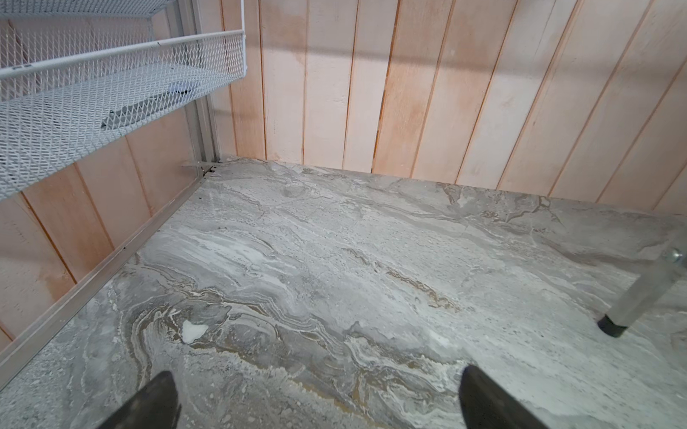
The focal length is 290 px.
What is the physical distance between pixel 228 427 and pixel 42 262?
25.0 centimetres

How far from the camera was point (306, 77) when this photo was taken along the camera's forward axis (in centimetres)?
43.1

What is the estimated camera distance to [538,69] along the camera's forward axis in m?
0.405

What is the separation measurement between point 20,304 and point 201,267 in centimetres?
16.4

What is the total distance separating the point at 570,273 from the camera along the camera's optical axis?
1.070 ft

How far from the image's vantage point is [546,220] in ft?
1.328

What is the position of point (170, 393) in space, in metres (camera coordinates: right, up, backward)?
(-0.054, -0.052, -0.083)

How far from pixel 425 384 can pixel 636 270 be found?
29.5 centimetres

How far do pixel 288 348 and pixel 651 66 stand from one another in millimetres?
531

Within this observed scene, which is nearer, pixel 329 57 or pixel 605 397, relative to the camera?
pixel 605 397

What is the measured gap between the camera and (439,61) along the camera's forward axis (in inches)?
16.09

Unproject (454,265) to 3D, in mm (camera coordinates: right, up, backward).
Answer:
(116, -51, -315)

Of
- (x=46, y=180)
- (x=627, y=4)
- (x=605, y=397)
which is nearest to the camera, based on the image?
(x=605, y=397)

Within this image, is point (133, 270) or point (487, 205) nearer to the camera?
point (133, 270)

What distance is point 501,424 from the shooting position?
0.075 metres

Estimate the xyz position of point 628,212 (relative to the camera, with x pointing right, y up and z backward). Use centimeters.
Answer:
(39.7, 0.2, -44.1)

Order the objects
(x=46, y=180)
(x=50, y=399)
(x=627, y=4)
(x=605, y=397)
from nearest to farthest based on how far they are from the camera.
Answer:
(x=50, y=399) < (x=605, y=397) < (x=46, y=180) < (x=627, y=4)

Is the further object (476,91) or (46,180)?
(476,91)

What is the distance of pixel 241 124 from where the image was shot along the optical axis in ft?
1.556

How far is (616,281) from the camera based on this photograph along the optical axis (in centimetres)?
32.3

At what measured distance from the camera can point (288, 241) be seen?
31.5 centimetres

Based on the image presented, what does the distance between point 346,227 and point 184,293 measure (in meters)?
0.186

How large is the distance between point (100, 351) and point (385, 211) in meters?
0.318
